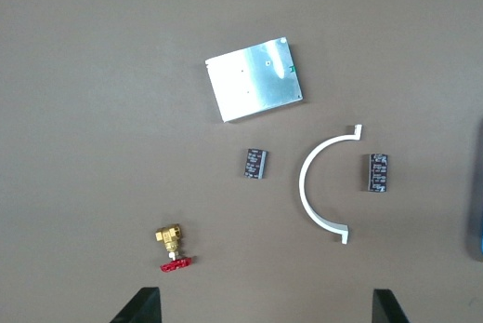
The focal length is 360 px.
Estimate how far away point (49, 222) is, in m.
0.625
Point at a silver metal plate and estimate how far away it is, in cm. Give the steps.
Pixel: (254, 79)
Endpoints: (214, 91), (295, 67)
Span in pixels = √((295 − 214)² + (91 − 67)²) = 84 px
Actual span ≈ 13.0 cm
Distance from the camera = focal length × actual span / span in pixels = 360 × 13.0 / 84 = 55.7 cm
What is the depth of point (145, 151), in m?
0.611
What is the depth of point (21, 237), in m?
0.628
